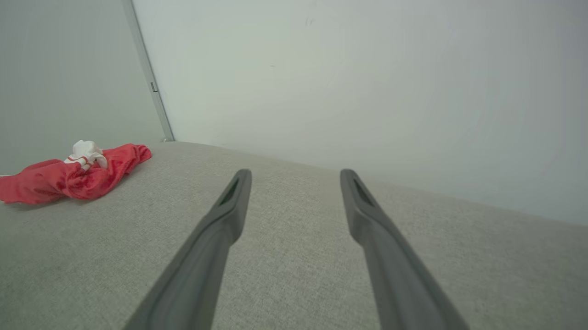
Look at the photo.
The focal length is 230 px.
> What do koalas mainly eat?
Eucalyptus leaves
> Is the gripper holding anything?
No, there is nothing between its fingers.
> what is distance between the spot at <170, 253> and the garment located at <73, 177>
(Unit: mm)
Approx. 227 mm
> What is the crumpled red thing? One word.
Cloth
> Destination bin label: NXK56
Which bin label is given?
NXK56
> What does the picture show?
Two gripper fingers point over a speckled grey surface toward a pale wall, with a crumpled red and white cloth on the left.
